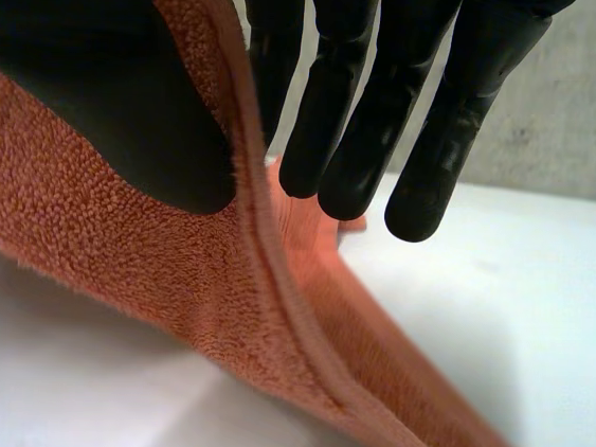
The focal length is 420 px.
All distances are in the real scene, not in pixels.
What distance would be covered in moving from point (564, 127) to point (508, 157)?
0.071 meters

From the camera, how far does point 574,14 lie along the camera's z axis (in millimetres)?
505

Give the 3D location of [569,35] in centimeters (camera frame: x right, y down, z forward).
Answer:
(32.6, -22.6, 51.2)

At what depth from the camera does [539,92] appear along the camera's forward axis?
1.768 feet

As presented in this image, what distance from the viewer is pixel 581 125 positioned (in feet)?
1.733

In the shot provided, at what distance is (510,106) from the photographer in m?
0.556

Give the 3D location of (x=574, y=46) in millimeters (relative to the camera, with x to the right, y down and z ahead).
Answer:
(332, -213, 512)

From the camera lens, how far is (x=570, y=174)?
546mm

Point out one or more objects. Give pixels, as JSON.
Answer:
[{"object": "towel", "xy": [108, 254]}]

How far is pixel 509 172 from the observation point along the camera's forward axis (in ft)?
1.886

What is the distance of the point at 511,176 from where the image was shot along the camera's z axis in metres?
0.575

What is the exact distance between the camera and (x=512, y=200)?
521mm
